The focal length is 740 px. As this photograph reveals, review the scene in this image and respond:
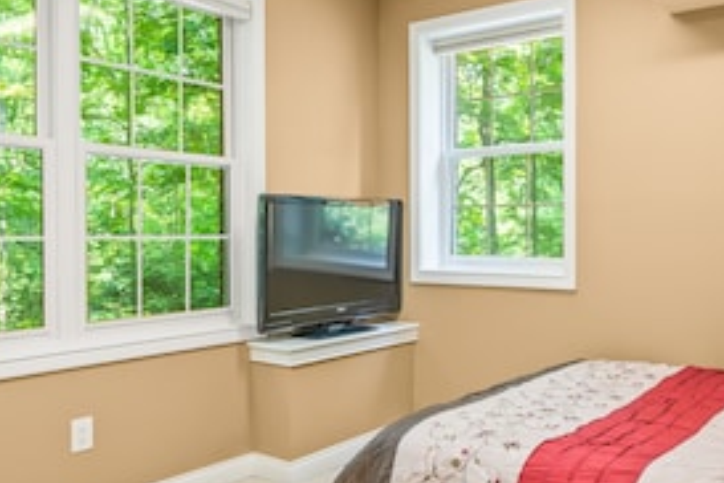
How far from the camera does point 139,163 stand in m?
3.42

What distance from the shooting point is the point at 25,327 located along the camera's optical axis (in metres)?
3.08

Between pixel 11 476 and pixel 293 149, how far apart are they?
1958mm

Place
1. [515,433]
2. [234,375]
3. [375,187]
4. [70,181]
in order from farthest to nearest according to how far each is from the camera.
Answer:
[375,187] > [234,375] > [70,181] > [515,433]

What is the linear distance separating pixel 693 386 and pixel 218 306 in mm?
2226

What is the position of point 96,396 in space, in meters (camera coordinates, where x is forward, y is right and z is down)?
(3.16, -1.06, 0.63)

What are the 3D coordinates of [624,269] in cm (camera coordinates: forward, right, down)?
(348, 129, 13)

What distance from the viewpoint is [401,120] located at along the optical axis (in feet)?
14.2

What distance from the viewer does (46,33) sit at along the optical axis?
3.10m

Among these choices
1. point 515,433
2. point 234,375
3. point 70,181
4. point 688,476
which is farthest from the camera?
point 234,375

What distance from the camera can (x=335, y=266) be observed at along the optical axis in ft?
12.7

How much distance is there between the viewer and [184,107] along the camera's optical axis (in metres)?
3.62

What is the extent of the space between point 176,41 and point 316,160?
94 centimetres

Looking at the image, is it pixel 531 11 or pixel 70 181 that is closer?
pixel 70 181

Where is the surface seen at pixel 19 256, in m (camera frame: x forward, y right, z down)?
(3.07, -1.32, 0.06)

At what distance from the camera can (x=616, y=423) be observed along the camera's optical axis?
223 cm

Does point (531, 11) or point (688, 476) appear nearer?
point (688, 476)

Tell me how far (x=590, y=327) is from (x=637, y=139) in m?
0.95

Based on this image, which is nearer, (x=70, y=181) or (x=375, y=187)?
(x=70, y=181)

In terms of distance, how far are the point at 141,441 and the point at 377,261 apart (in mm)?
1501

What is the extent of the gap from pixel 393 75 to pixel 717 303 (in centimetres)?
223

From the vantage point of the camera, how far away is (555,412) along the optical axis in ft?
7.74

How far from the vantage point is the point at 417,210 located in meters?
4.25
